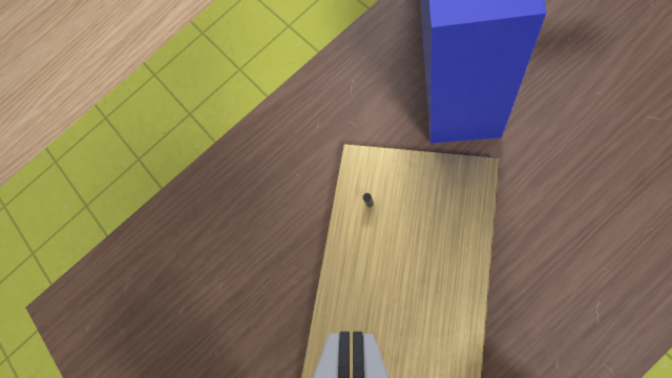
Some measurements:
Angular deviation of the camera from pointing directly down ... 21°
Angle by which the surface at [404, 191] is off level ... 0°
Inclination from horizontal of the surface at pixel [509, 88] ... 90°
